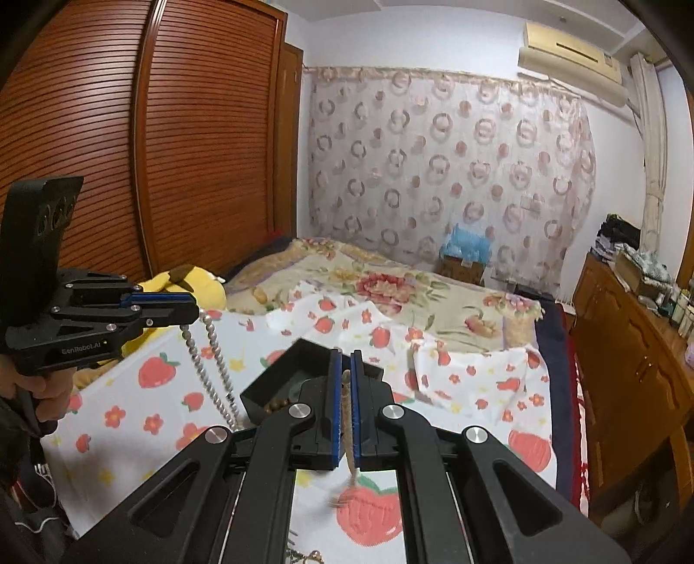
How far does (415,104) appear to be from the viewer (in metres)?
1.565

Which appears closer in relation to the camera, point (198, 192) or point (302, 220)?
point (198, 192)

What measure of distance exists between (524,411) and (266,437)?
80.2cm

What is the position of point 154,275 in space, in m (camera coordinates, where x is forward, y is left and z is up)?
(0.814, 0.716, 0.063)

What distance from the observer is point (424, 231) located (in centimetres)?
198.1

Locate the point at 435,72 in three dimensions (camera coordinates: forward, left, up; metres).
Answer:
(1.374, -0.653, 1.606)

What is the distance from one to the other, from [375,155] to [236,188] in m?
1.232

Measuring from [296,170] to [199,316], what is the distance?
2.278 meters

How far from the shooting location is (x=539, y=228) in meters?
1.509

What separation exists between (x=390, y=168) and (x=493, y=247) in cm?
98.9

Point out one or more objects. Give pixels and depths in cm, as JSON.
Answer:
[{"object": "box", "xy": [278, 382], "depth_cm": 34.1}]

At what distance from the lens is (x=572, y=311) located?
1494 millimetres

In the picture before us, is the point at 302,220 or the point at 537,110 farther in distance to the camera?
the point at 302,220

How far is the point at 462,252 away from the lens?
178.5 cm

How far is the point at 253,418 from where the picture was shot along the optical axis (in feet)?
0.941

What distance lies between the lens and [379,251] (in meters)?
2.224

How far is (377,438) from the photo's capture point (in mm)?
71

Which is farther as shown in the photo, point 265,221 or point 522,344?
point 265,221
